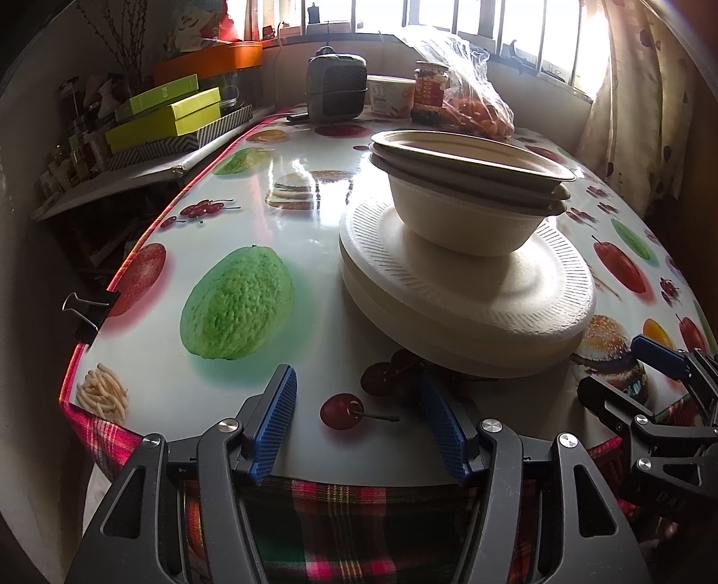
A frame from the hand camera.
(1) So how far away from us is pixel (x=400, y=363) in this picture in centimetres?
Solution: The range from the camera to pixel (x=400, y=363) is 13.2 centimeters.
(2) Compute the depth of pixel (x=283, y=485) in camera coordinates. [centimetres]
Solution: Pixel (x=283, y=485) sits 9.4 centimeters from the camera.
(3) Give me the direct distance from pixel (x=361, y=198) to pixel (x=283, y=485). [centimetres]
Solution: The vector from pixel (x=361, y=198) to pixel (x=283, y=485) has a length of 17.5 centimeters.
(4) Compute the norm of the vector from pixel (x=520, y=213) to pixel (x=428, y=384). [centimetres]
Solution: Pixel (x=520, y=213) and pixel (x=428, y=384) sit about 8.6 centimeters from each other.
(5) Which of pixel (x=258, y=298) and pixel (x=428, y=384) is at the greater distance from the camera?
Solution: Between pixel (x=258, y=298) and pixel (x=428, y=384), the more distant from the lens is pixel (x=258, y=298).
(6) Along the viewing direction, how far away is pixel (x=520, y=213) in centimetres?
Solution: The depth at pixel (x=520, y=213) is 10.4 centimeters.
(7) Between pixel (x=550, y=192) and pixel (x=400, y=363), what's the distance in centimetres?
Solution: Measured in 3D, the distance from pixel (x=550, y=192) to pixel (x=400, y=363) is 11.4 centimeters.
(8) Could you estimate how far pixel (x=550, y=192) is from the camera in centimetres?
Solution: The distance between the lens and pixel (x=550, y=192) is 10.0 centimeters.
